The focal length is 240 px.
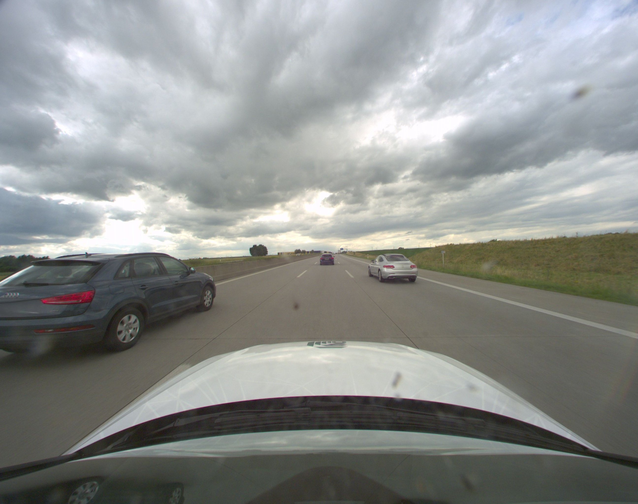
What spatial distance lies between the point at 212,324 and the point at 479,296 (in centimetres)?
796

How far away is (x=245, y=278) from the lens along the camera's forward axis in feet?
48.2

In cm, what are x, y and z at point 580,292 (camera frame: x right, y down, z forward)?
(850, 137, 790)

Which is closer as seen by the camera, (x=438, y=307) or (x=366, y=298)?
(x=438, y=307)

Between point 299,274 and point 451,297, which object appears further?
point 299,274

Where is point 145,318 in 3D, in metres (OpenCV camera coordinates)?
(-3.17, 1.19, 4.25)

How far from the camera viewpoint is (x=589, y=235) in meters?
29.1

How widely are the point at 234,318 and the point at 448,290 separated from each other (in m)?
7.86

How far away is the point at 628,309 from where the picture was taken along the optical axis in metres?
5.96

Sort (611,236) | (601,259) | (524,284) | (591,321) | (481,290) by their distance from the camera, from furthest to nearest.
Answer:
1. (611,236)
2. (601,259)
3. (524,284)
4. (481,290)
5. (591,321)

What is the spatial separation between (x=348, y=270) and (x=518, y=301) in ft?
43.4

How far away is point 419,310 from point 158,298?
5861mm

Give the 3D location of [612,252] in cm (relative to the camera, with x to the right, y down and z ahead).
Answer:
(2848, 18, 2356)

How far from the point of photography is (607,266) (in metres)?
22.1

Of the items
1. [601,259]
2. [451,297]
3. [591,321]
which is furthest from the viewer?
[601,259]

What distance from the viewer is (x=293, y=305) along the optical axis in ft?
22.4

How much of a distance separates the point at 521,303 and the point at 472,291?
207 centimetres

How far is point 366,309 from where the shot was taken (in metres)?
6.41

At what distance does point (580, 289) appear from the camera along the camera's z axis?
26.8 feet

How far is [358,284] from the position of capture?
11.3 metres

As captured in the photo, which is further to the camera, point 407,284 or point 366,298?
point 407,284

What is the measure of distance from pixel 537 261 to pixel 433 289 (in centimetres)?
2975

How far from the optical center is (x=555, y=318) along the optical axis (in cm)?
529
